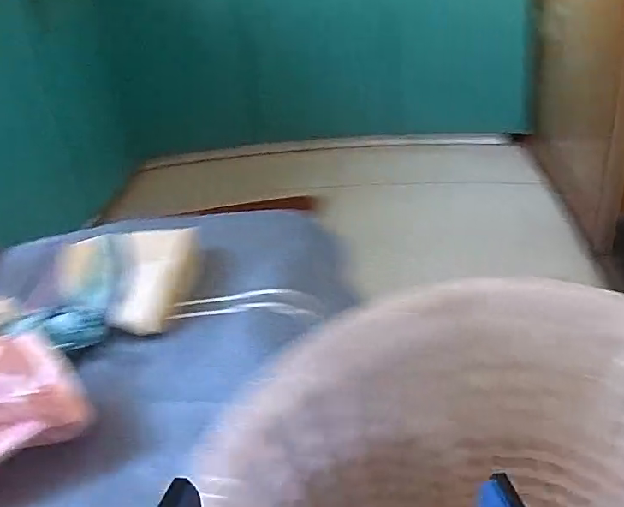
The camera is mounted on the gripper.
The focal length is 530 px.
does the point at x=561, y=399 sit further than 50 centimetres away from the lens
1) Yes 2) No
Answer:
2
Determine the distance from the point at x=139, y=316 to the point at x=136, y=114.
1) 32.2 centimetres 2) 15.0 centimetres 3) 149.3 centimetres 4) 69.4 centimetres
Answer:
3
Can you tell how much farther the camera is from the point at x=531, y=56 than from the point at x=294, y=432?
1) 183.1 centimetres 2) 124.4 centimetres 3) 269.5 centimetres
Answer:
2
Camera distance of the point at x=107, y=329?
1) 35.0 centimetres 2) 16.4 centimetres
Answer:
1
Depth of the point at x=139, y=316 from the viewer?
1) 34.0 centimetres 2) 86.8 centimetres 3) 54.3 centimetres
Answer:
1
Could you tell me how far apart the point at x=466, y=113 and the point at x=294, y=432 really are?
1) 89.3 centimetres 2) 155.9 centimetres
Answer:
2
